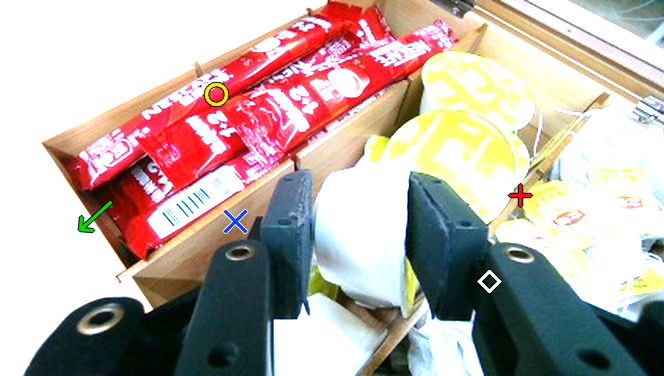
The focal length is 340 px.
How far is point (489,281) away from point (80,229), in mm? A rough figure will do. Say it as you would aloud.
one hundred twenty-two millimetres
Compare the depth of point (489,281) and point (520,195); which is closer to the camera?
point (489,281)
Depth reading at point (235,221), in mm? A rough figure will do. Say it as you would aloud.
one hundred twenty-six millimetres
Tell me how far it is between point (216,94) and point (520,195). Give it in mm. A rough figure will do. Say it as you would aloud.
one hundred thirty-four millimetres
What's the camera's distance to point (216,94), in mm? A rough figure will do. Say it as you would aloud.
one hundred forty-four millimetres
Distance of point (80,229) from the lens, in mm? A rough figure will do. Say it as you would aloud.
one hundred eleven millimetres
